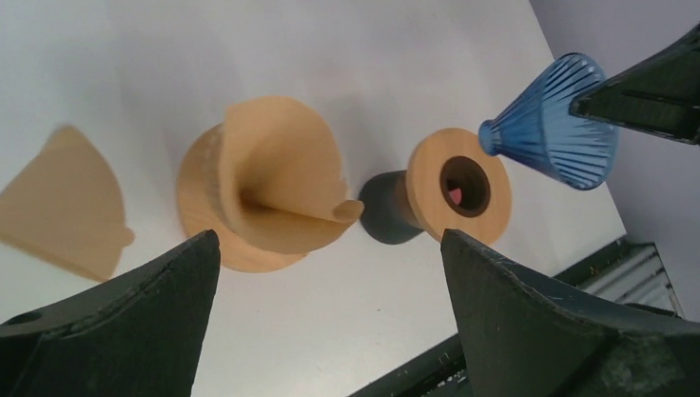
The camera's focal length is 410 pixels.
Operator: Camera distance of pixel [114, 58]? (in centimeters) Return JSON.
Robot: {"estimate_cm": 41.3}
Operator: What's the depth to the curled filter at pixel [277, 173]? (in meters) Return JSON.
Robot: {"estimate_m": 0.300}
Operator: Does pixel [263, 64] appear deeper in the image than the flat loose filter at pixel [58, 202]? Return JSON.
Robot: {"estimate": true}
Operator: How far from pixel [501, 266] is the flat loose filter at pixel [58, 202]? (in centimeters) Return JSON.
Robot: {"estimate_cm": 40.1}
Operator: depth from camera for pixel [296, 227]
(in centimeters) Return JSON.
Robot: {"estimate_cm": 26.7}
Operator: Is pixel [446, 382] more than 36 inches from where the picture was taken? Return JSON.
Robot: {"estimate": false}
